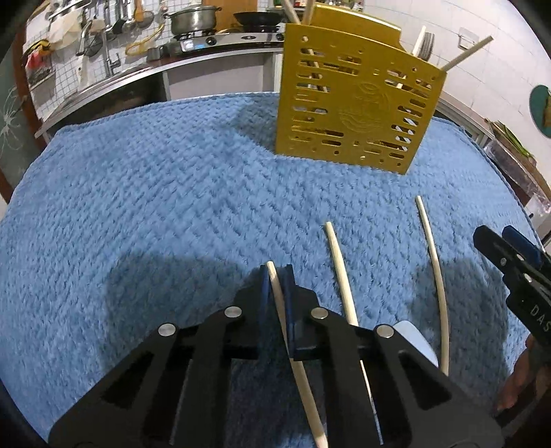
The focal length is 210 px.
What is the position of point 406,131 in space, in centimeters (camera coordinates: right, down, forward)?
(13.0, -8.8, 17.0)

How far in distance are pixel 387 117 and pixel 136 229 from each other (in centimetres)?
23.5

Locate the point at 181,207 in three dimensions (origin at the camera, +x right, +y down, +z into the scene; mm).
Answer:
(-74, -10, 157)

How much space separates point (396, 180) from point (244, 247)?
0.564ft

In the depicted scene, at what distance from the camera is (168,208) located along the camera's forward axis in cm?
15.5

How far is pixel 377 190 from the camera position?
0.605 feet

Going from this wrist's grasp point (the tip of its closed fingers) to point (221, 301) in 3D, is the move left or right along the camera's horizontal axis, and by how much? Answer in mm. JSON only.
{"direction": "left", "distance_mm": 31}

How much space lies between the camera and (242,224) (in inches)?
5.92

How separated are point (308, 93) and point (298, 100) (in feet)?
0.034

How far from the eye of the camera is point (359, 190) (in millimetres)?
183

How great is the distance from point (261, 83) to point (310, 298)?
4.115 feet

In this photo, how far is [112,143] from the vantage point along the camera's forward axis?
0.219 metres

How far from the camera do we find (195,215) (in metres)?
0.153

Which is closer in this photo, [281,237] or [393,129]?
[281,237]

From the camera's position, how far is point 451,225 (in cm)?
16.6

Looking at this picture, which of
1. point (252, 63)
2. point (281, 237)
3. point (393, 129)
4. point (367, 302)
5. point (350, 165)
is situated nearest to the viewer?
point (367, 302)

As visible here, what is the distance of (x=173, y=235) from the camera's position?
0.462 ft

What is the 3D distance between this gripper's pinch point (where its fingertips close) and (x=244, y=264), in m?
0.020

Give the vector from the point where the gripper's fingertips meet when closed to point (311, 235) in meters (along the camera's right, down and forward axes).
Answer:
(0.026, -0.024, 0.018)

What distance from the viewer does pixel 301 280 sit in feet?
0.418

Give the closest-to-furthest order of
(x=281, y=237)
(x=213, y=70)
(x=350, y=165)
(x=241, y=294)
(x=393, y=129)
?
(x=241, y=294) → (x=281, y=237) → (x=393, y=129) → (x=350, y=165) → (x=213, y=70)

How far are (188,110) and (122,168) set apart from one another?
0.470ft

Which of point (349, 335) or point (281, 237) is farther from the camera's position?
point (281, 237)

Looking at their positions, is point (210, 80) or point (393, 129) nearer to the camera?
point (393, 129)

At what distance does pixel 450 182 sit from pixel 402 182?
4.09 inches

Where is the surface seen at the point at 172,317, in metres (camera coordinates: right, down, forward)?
(-0.061, 0.058, 0.106)

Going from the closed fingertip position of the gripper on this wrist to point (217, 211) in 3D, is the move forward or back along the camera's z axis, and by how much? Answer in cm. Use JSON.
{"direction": "forward", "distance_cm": 2.6}
